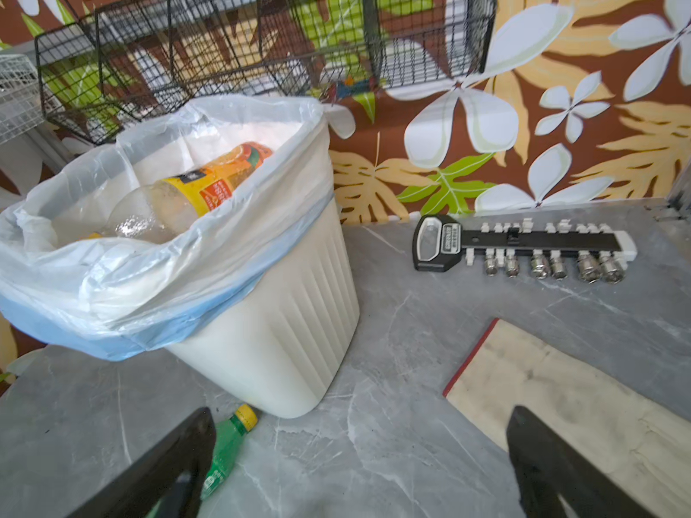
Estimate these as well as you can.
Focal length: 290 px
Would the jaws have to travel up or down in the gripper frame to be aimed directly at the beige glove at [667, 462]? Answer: down
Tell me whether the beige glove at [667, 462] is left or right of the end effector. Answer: right
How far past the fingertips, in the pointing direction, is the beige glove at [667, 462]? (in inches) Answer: 3.7 inches
